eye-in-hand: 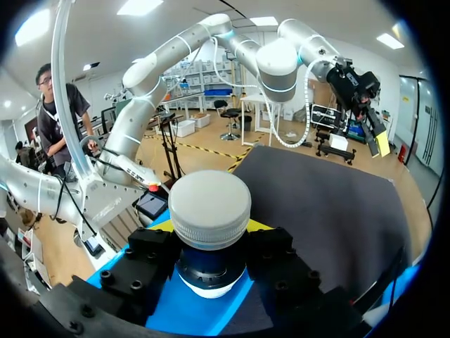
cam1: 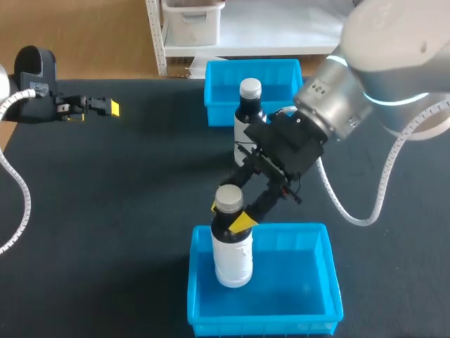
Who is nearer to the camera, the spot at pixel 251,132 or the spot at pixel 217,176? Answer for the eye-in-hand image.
The spot at pixel 217,176.
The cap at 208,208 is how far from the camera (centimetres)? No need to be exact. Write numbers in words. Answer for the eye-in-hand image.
Six centimetres.
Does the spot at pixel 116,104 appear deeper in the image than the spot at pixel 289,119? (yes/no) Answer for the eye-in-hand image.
No.
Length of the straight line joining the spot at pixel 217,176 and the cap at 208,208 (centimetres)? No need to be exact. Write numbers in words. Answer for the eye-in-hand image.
Two centimetres.
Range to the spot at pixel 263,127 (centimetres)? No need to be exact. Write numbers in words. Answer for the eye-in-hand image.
Two hundred seventy-three centimetres.
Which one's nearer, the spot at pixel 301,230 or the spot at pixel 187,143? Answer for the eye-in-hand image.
The spot at pixel 301,230.
